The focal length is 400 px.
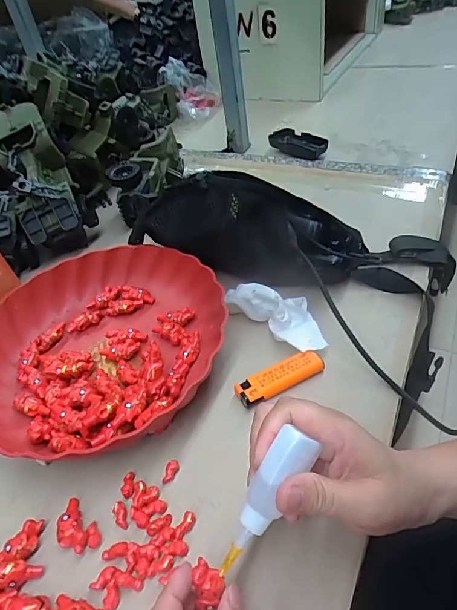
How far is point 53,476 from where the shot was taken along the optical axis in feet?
1.06

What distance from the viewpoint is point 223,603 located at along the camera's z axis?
0.732 feet

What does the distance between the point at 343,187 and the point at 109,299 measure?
376 millimetres

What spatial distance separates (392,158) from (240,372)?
0.50 metres

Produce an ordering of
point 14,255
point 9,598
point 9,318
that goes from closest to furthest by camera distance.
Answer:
point 9,598 → point 9,318 → point 14,255

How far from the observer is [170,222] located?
0.42 m

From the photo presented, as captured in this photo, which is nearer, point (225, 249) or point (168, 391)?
point (168, 391)

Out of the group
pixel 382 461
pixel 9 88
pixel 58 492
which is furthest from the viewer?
pixel 9 88

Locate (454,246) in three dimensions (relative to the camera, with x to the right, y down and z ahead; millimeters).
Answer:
(838, -216, 1499)

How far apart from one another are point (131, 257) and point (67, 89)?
12.67 inches

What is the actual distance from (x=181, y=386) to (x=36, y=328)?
19.7 centimetres

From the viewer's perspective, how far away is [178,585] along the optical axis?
0.22 meters

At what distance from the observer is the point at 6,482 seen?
323 mm

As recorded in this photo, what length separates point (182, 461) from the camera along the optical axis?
1.044 feet

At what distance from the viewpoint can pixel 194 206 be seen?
412 millimetres

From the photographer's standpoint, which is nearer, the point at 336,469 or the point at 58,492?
the point at 336,469

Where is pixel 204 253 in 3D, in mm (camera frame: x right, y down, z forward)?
(-26, -56, 444)

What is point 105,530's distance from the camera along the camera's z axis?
289mm

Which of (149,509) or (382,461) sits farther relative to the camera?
(149,509)

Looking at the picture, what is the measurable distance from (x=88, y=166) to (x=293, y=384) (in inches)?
18.23

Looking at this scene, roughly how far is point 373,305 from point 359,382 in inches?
3.88

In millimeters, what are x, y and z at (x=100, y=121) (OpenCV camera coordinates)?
(-206, -295, 649)

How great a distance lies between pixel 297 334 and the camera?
0.39 m
